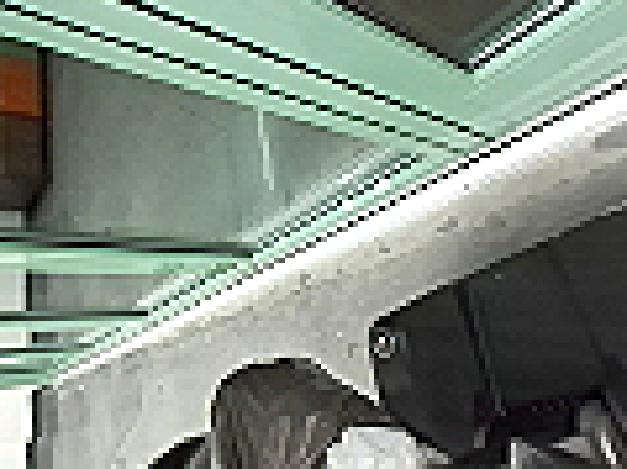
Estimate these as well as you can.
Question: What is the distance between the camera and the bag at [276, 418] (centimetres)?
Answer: 69 centimetres.

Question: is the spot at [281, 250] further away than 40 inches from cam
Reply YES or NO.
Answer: YES.

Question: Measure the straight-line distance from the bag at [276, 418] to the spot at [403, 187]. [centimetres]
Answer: 72 centimetres.

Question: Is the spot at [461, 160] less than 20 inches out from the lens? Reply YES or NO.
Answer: NO.

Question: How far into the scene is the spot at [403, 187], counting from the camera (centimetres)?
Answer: 123 centimetres.

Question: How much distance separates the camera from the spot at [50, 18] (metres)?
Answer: 0.52 metres.

